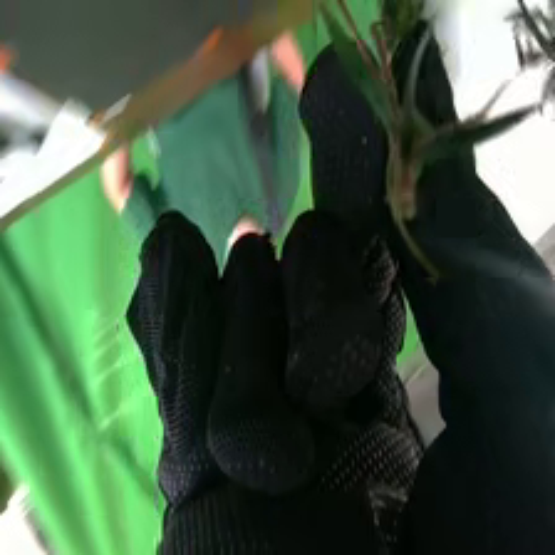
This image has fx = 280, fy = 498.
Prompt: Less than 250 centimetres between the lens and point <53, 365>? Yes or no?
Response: Yes

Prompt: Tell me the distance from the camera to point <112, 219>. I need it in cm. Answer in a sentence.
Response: Seen from the camera, point <112, 219> lies at a depth of 116.5 centimetres.

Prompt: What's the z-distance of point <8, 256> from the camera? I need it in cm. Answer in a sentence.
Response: The camera's distance to point <8, 256> comes out to 109.6 centimetres.

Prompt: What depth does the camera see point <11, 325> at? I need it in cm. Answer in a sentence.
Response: Point <11, 325> appears at a camera distance of 109.7 centimetres.

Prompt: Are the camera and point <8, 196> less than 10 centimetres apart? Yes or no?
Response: No

